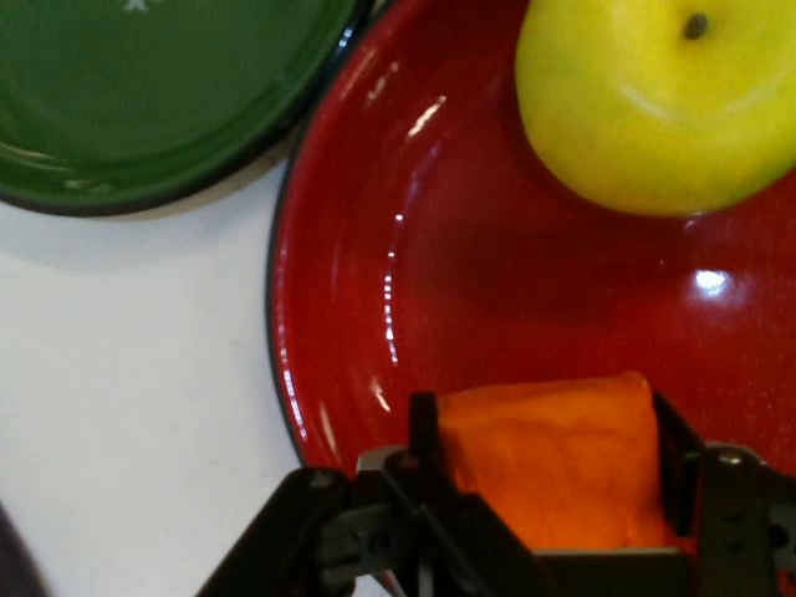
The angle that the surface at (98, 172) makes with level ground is 57°.
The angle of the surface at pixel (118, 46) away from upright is 90°.
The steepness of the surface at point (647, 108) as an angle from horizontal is 22°.
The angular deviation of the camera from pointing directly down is 14°.
